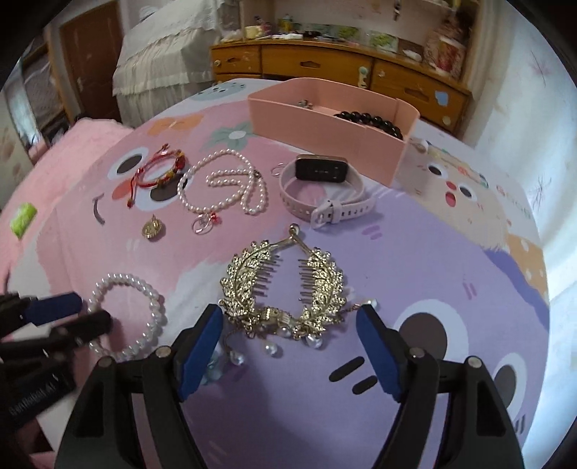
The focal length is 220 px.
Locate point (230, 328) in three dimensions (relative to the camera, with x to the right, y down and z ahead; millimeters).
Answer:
(-34, 46, 118)

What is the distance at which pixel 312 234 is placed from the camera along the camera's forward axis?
6.06 inches

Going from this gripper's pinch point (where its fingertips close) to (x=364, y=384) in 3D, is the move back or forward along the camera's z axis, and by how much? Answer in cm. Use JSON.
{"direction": "back", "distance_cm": 2.9}

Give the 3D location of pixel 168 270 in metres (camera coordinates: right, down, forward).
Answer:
(-0.085, 0.016, 0.138)

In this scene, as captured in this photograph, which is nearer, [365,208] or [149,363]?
[149,363]

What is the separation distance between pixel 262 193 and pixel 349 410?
6.38 inches

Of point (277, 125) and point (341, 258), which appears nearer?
point (341, 258)

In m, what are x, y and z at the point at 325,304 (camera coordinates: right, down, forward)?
(0.020, 0.032, 0.124)

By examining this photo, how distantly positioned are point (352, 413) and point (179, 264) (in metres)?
0.144

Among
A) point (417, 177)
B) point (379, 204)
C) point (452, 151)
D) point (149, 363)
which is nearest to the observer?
point (149, 363)

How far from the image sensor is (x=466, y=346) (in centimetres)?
10.4

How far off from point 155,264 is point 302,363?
12.1cm

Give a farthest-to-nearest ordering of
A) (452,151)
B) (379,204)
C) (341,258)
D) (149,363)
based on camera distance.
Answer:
(452,151) > (379,204) > (341,258) > (149,363)

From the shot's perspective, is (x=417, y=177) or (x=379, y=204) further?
(x=417, y=177)

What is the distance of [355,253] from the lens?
145 millimetres

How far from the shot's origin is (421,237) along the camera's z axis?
0.500 feet

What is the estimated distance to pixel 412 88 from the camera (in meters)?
0.501

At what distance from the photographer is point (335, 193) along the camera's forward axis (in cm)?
17.6

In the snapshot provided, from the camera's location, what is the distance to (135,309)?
121mm

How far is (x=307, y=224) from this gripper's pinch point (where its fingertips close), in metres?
0.062

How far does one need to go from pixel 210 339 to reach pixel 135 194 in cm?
18.2

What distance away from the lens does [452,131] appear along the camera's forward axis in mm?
525

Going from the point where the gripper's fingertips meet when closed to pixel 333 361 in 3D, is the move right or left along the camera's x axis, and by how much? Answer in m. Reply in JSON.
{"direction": "right", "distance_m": 0.023}

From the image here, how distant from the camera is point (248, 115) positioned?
0.865ft

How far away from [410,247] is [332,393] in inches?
4.51

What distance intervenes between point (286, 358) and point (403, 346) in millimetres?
63

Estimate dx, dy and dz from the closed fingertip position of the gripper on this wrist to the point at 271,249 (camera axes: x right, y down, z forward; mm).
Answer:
(-13, -36, 17)
